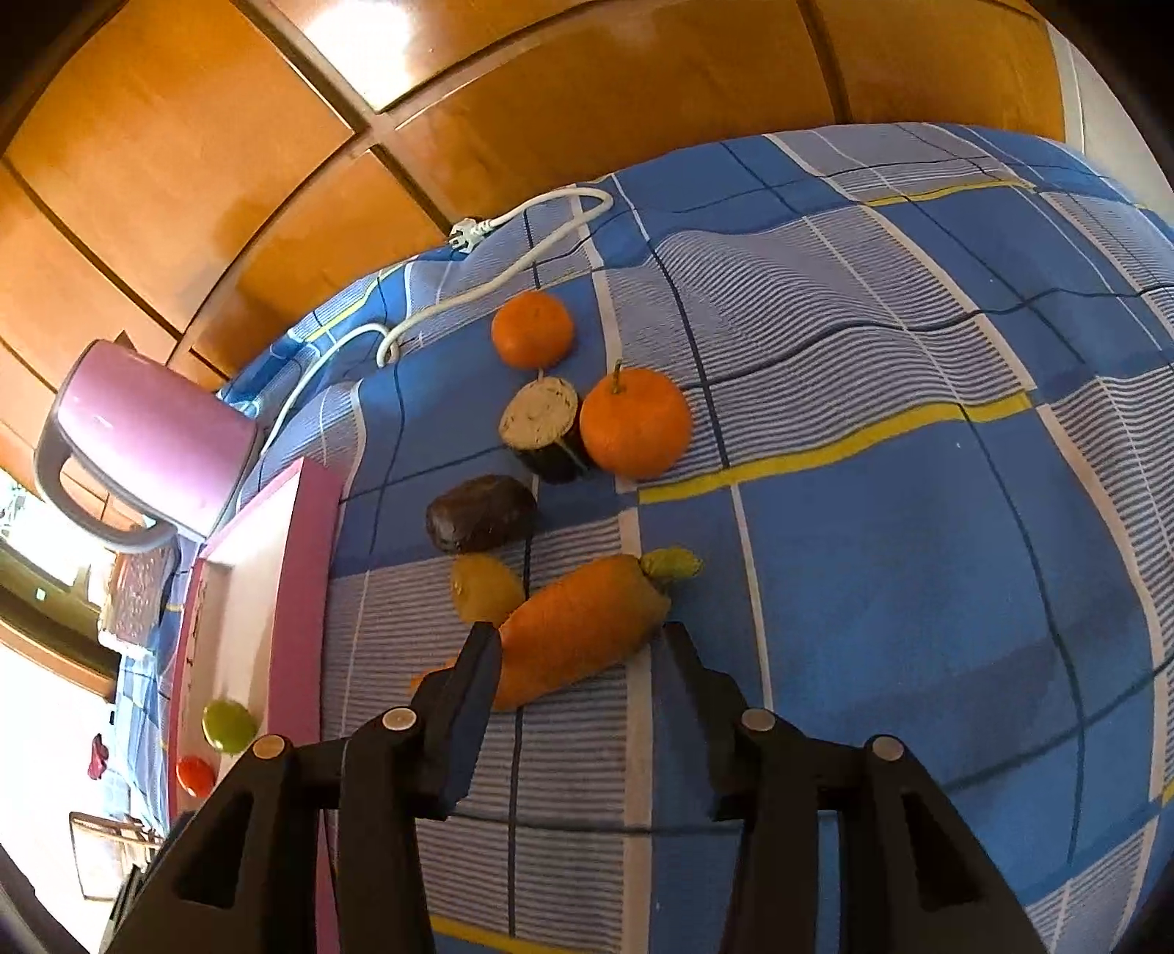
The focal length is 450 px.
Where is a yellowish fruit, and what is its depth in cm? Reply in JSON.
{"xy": [486, 591], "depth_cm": 14.3}
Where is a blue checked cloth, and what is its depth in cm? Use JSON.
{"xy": [915, 336], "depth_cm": 12.9}
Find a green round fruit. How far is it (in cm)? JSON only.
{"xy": [230, 726], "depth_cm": 16.6}
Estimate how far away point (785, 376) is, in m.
0.150
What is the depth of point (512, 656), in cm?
12.2
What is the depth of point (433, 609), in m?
0.172
